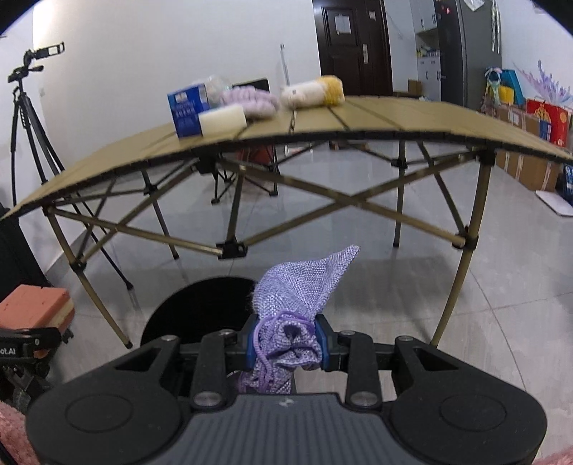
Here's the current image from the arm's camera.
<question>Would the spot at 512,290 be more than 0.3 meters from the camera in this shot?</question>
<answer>Yes</answer>
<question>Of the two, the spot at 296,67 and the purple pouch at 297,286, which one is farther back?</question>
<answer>The spot at 296,67</answer>
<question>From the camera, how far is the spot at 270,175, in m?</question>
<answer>0.327 meters</answer>
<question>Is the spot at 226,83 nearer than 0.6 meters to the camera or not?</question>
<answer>Yes</answer>
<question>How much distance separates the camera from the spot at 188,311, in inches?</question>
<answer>16.7 inches</answer>
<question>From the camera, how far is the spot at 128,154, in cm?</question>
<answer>34.5 centimeters</answer>
